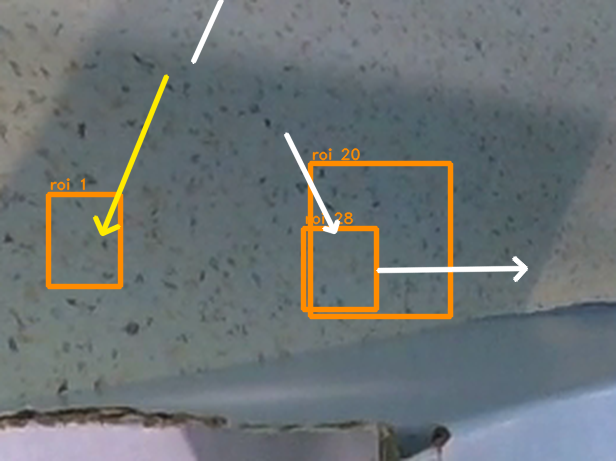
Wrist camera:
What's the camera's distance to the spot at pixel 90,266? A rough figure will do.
Approx. 21 centimetres
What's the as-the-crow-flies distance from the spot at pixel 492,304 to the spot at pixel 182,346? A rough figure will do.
Approx. 14 centimetres
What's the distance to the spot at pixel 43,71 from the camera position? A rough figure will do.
Approx. 21 centimetres
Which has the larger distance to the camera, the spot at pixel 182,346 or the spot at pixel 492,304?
The spot at pixel 492,304
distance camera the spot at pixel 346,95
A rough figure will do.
Approx. 28 centimetres
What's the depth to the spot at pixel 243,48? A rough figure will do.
Approx. 26 centimetres
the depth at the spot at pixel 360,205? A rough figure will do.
Approx. 28 centimetres
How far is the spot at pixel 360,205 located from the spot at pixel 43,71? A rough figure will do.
Approx. 11 centimetres
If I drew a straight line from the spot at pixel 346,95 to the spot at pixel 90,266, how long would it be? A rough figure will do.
Approx. 11 centimetres
